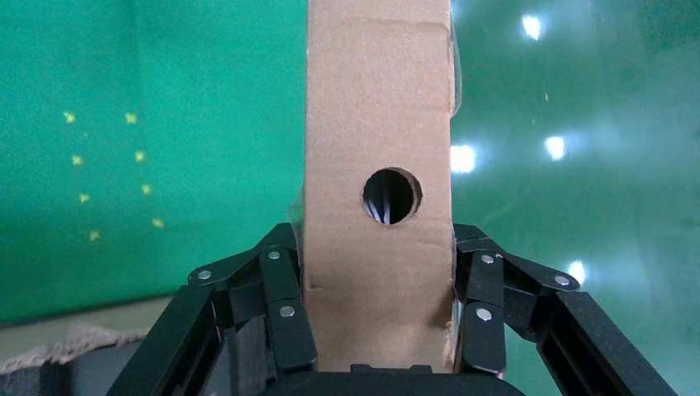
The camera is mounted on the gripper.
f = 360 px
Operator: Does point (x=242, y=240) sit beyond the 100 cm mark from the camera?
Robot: no
